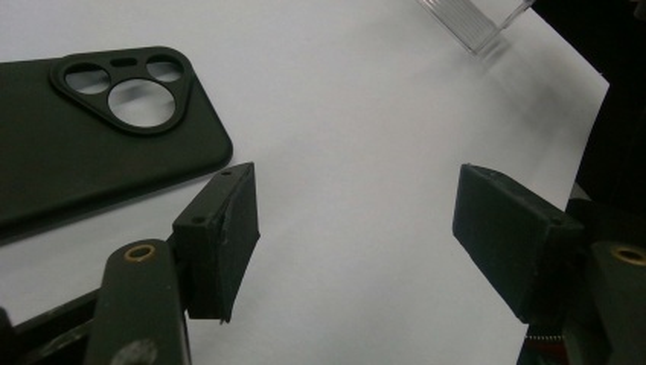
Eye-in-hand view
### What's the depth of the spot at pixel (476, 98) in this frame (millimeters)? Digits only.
310

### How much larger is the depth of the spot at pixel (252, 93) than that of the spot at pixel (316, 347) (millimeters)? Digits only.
50

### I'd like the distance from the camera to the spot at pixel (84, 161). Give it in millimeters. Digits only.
140

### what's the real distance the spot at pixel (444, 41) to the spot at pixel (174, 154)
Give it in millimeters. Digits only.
288

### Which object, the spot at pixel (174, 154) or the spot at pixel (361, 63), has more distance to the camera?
spot at pixel (361, 63)

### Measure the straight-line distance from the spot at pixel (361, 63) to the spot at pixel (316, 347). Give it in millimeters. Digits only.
207

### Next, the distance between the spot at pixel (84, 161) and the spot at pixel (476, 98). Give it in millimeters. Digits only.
307

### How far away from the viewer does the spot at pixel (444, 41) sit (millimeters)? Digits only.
330

